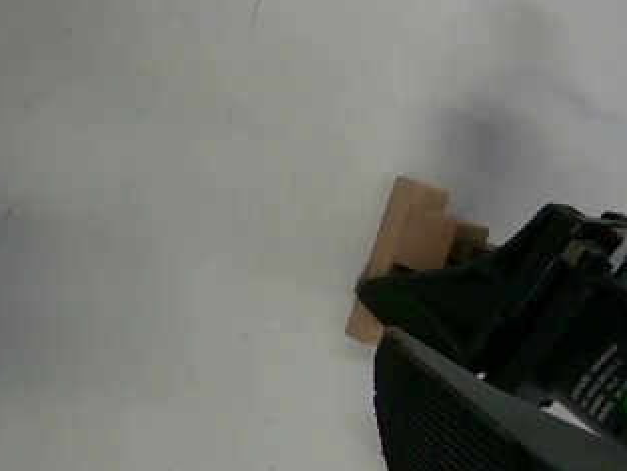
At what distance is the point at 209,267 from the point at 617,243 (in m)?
0.18

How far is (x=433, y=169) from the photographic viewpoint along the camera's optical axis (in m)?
0.45

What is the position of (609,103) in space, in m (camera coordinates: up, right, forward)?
(0.087, 0.193, 0.555)

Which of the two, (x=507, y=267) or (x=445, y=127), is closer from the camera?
(x=507, y=267)

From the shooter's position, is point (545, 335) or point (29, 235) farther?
point (545, 335)

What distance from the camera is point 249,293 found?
1.241ft

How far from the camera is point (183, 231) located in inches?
13.34

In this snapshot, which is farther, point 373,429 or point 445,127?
point 373,429

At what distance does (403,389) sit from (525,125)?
1.283ft

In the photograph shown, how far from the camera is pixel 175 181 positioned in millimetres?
329

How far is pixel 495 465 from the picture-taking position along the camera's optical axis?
0.306 ft

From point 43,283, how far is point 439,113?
0.24 meters

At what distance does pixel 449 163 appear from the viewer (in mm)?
455

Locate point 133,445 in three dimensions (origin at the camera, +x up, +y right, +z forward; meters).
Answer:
(-0.098, -0.083, 0.355)

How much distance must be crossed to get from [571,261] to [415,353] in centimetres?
25.2

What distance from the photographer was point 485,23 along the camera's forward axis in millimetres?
441

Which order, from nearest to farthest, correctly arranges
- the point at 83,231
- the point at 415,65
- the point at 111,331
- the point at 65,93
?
1. the point at 65,93
2. the point at 83,231
3. the point at 111,331
4. the point at 415,65

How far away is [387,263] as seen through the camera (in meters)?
0.43

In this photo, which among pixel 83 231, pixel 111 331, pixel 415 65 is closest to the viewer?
pixel 83 231

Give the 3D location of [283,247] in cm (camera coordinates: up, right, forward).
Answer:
(-0.6, -1.5, 38.4)

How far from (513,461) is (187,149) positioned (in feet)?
0.84

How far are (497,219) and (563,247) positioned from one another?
5.70 inches

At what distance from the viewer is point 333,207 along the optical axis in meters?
0.40
